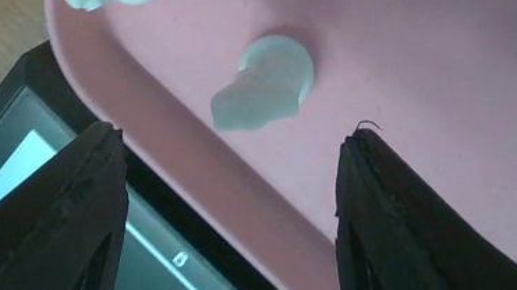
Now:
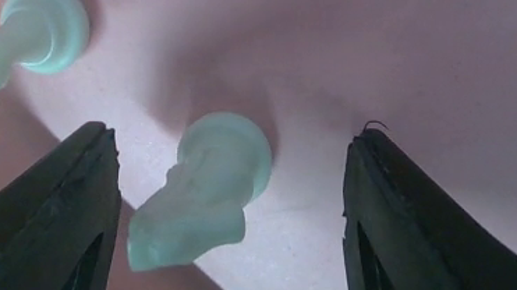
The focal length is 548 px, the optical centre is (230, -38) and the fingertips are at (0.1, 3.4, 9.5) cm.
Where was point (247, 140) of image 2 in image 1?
[295, 55]
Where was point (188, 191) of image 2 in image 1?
[253, 81]
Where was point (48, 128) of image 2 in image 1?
[131, 55]
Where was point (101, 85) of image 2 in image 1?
[176, 15]
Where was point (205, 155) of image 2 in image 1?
[263, 63]
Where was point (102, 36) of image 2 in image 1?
out of view
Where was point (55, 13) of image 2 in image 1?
out of view
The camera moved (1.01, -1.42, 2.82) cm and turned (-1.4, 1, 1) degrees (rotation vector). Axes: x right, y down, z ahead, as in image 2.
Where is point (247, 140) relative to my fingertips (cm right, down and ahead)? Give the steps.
Match in image 1: (295, 55)
Lens distortion: small
With the camera's turn undone = (295, 55) rotated by (1.4, -1, -1) degrees = (287, 40)
Parallax in y = 40 - 140 = -100 px
Pixels from centre = 40 - (-38) = 78 px
Depth = (focal length × move down - pixels from centre × move ahead) / parallax = (548 × (-1.42) - 78 × 2.82) / (-100) = (-778.16 - 219.96) / (-100) = -998.12 / (-100) = 10.0 cm
Right of the camera = (x - centre x) × depth / focal length = (247 - 230) × 10.0 / 548 = 0.3 cm
Down from the camera = (y - centre y) × depth / focal length = (140 - (-38)) × 10.0 / 548 = 3.2 cm
From the fingertips = (right, down, depth) - fingertips = (0.3, 3.2, 10.0) - (0.1, 3.4, 9.5) = (0.2, -0.2, 0.5) cm
Between the fingers? yes
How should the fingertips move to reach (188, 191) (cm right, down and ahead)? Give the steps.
Match in image 1: (253, 81)
Lens distortion: small
With the camera's turn undone = (253, 81) rotated by (1.4, -1, -1) degrees = (245, 67)
Parallax in y = 67 - 191 = -124 px
Pixels from centre = 67 - (-38) = 105 px
Depth = (focal length × move down - pixels from centre × move ahead) / parallax = (548 × (-1.42) - 105 × 2.82) / (-124) = (-778.16 - 296.1) / (-124) = -1074.26 / (-124) = 8.7 cm
Right of the camera = (x - centre x) × depth / focal length = (188 - 230) × 8.7 / 548 = -0.7 cm
Down from the camera = (y - centre y) × depth / focal length = (191 - (-38)) × 8.7 / 548 = 3.6 cm
From the fingertips = (right, down, depth) - fingertips = (-0.7, 3.6, 8.7) - (0.1, 3.4, 9.5) = (-0.8, 0.2, -0.8) cm
Between the fingers? yes
